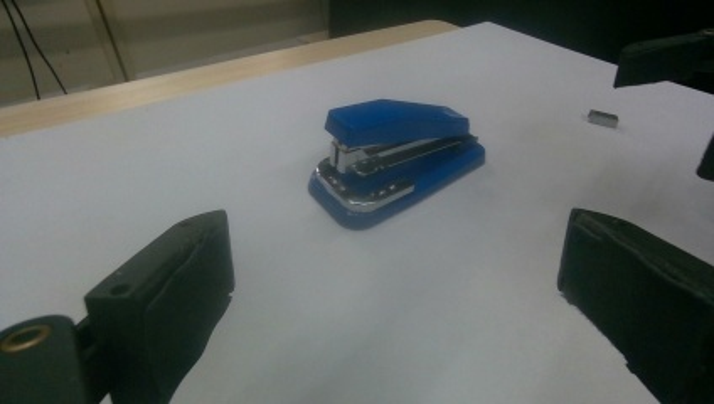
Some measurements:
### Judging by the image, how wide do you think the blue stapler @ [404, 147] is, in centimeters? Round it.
7 cm.

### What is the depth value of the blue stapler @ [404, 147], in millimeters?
237 mm.

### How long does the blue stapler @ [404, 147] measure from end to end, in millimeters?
111 mm.

